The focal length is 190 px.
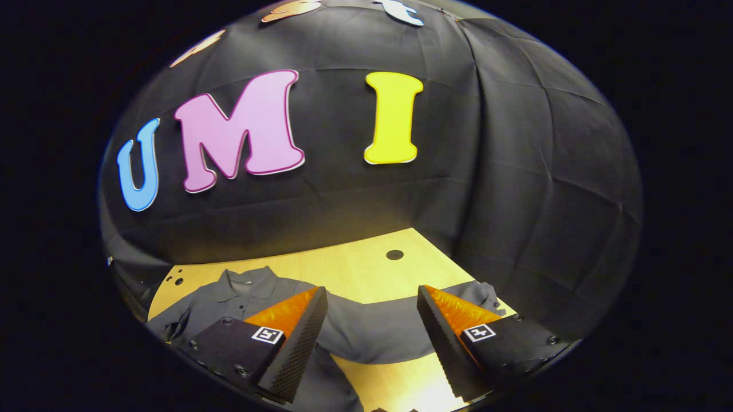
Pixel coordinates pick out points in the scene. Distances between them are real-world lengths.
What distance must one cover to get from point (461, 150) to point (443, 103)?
0.709 feet

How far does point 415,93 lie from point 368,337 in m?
0.693

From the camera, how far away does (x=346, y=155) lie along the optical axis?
18.31 inches

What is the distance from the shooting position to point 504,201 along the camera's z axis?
1.827 feet

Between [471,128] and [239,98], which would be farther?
[471,128]

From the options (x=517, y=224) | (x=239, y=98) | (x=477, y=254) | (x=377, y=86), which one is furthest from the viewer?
(x=477, y=254)

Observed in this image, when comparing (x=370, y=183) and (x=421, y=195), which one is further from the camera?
(x=421, y=195)

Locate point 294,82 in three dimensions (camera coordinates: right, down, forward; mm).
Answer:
(-177, -352, 313)

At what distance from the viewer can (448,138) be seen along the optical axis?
563mm

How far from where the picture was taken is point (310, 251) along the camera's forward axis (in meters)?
0.591

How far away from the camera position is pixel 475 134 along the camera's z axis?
577 mm

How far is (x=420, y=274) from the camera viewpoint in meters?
0.477

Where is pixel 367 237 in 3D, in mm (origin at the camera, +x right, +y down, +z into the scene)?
(0, 108, 650)

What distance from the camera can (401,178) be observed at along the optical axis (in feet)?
1.875

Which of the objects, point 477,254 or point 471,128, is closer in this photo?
point 471,128

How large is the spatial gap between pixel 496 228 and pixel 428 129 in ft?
1.629

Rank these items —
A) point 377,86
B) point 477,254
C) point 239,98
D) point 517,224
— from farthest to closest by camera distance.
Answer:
point 477,254, point 517,224, point 377,86, point 239,98

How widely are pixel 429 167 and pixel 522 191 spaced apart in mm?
379

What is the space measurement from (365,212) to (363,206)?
25 mm

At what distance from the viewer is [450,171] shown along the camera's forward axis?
641 mm

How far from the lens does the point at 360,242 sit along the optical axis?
0.636 metres

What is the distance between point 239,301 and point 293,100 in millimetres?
560

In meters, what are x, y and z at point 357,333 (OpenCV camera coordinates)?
(-0.018, 0.243, 0.250)
